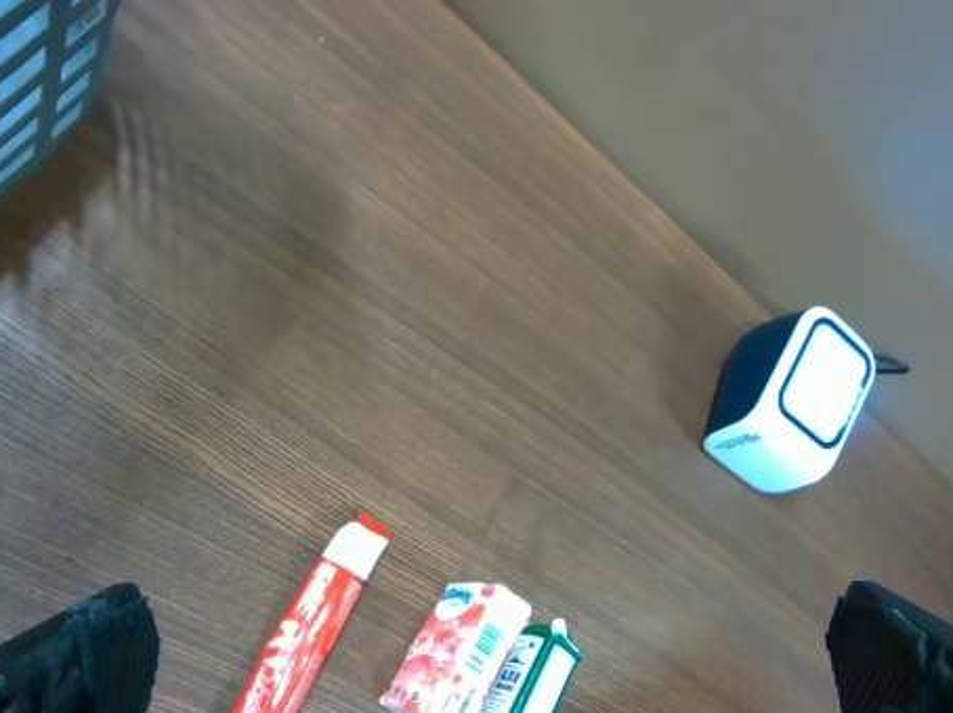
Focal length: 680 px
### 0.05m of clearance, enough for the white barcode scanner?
no

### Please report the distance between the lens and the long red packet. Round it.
0.33m

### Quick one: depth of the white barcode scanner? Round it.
0.49m

